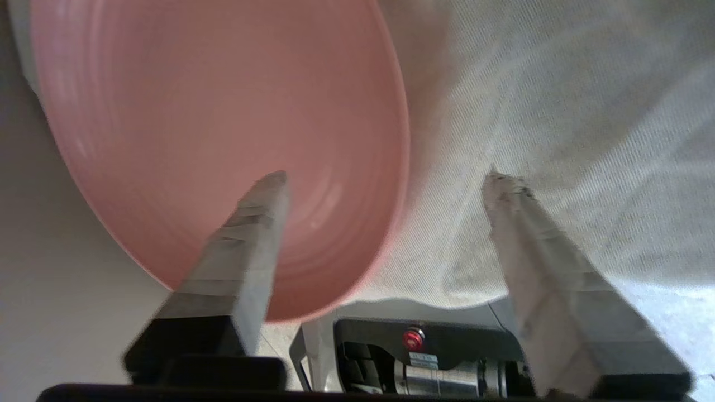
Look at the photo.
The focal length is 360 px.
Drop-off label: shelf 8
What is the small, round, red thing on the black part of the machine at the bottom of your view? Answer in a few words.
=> A red button
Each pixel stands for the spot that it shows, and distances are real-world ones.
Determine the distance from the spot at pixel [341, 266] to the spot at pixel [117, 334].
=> About 17.4 centimetres.
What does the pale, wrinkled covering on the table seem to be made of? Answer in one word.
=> Fabric
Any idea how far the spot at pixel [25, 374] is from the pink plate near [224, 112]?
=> About 18.1 centimetres.
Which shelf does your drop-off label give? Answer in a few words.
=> Shelf 8
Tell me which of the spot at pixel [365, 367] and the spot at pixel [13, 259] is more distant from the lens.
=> The spot at pixel [365, 367].
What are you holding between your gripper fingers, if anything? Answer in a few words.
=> Nothing, the gripper is open
